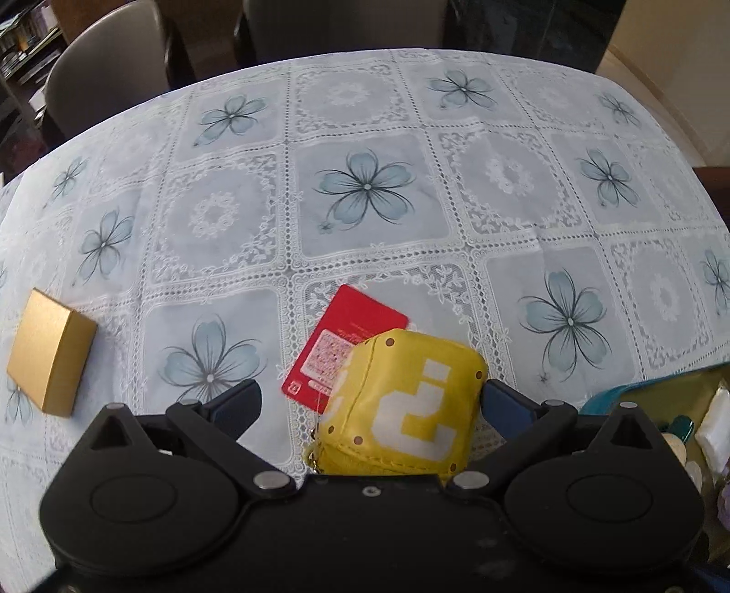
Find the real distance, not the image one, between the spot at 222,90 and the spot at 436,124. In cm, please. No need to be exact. The real-world distance between the spot at 222,90 and the spot at 436,124 is approximately 26 centimetres.
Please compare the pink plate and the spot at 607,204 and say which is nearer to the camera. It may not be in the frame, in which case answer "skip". skip
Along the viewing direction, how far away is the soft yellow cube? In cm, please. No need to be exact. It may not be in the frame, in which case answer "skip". Along the camera's viewing axis, the soft yellow cube is 13 centimetres out.
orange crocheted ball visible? No.
